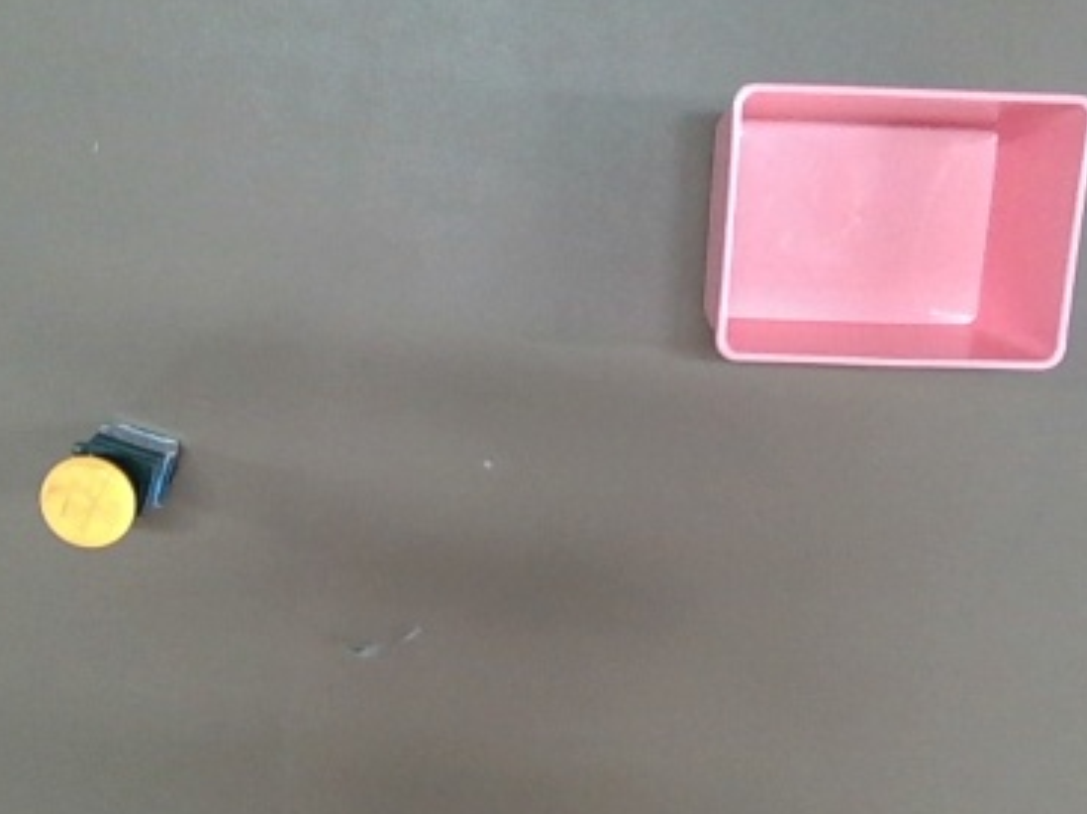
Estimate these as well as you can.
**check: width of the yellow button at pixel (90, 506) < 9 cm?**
yes

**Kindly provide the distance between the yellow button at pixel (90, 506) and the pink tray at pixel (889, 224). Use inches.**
14.5 in

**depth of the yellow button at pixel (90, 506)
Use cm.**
46.4 cm

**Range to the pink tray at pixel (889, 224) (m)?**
0.520 m

